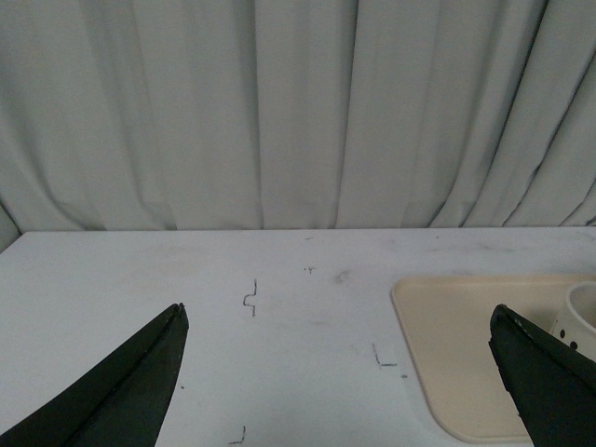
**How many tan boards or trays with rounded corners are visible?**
There is one tan board or tray with rounded corners.

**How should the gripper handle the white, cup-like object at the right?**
It should grasp the object gently by its sides and keep it upright while lifting it.

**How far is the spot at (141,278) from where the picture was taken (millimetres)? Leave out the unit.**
511

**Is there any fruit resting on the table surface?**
No, there is no fruit on the table surface.

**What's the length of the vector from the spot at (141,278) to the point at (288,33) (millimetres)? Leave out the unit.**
368

